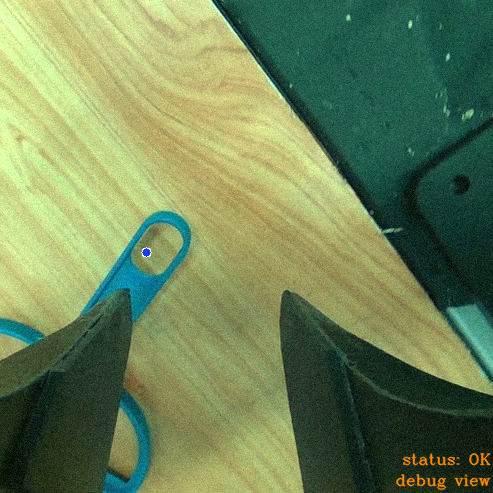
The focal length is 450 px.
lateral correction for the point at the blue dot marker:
left 0.022 meters
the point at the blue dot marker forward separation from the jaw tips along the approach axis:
0.024 meters
